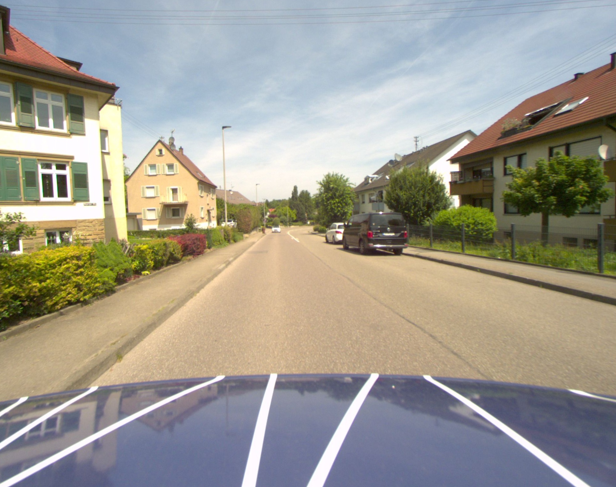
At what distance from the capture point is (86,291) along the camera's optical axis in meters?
4.79

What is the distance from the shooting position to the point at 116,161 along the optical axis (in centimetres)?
1652

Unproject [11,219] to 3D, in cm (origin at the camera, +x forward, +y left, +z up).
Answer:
(1069, 1198, 94)

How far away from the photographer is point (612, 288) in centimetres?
730

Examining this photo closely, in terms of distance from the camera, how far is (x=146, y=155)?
110 ft

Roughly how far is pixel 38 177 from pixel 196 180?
2411 centimetres

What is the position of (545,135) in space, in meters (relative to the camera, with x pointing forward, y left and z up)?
(18.08, -13.12, 6.10)

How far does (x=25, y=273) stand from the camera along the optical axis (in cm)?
380

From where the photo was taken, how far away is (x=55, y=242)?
39.4ft

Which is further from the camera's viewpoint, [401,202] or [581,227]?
[401,202]

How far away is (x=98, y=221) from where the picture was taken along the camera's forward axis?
13.0m

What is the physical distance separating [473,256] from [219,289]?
10014 mm

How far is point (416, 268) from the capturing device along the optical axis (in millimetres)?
10871

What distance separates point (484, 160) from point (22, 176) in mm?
28423

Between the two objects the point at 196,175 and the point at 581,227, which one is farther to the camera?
the point at 196,175

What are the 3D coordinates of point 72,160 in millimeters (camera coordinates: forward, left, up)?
(12064, 10617, 3714)

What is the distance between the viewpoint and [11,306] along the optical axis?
349 centimetres

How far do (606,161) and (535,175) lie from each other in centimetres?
437

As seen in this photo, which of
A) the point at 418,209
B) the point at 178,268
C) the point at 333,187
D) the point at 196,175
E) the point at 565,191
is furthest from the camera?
the point at 333,187

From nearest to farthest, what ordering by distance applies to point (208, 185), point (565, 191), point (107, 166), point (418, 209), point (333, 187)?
point (565, 191), point (107, 166), point (418, 209), point (208, 185), point (333, 187)

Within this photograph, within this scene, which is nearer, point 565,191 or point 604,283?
point 604,283

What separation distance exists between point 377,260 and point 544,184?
7.00 metres

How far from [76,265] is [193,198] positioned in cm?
3270
